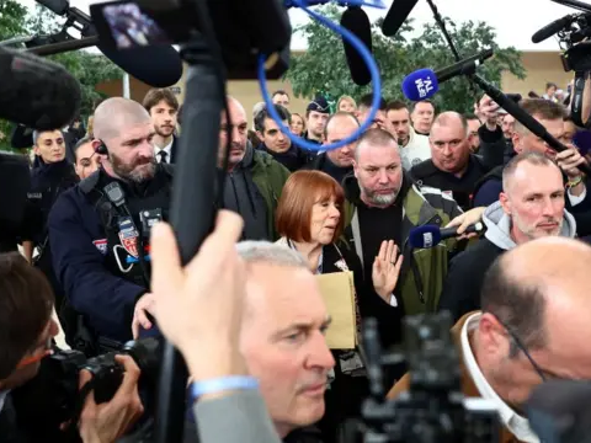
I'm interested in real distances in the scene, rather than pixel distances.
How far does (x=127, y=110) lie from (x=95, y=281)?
0.69 meters

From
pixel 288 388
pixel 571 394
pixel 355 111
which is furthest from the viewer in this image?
pixel 355 111

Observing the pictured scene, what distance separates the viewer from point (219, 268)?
0.71m

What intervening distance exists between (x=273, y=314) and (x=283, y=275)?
0.08 meters

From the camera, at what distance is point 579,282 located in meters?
1.34

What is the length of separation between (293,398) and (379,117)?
438 cm

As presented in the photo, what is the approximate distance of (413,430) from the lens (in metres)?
0.56

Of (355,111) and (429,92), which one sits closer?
(429,92)

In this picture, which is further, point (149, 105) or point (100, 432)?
point (149, 105)

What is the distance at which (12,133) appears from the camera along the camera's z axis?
6.99ft

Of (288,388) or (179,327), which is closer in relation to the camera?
(179,327)

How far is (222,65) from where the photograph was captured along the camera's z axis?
0.78 meters

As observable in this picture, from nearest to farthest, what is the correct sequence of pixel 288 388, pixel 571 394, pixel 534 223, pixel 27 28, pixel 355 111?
pixel 571 394, pixel 288 388, pixel 534 223, pixel 355 111, pixel 27 28

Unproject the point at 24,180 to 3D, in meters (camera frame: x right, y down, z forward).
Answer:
(-0.43, -0.07, 1.19)

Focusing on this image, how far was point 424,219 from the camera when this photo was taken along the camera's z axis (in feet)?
9.82

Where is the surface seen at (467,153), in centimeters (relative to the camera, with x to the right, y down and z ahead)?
(102, -40, 429)

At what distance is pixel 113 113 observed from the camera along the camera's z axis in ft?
9.31

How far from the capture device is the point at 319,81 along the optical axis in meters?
9.00

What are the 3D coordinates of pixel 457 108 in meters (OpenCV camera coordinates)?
(1.99, -1.38, 8.92)

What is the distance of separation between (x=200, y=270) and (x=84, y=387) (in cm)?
90

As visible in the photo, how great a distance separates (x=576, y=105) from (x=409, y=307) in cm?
183

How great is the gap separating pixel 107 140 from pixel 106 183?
18 cm

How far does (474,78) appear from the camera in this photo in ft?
8.87
